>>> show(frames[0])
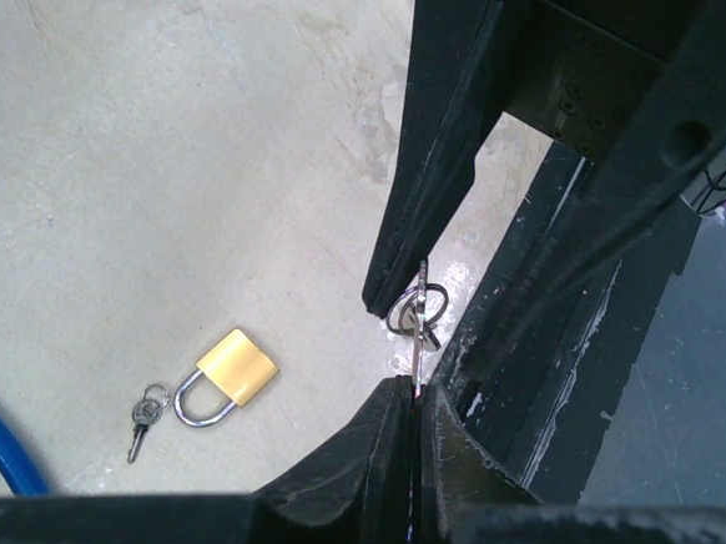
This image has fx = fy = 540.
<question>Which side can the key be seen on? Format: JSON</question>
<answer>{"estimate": "left"}</answer>
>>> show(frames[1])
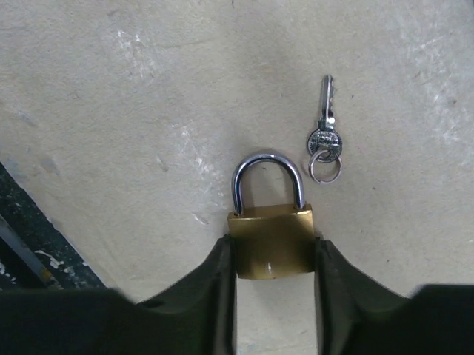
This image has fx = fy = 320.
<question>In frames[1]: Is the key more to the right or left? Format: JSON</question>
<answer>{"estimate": "right"}</answer>
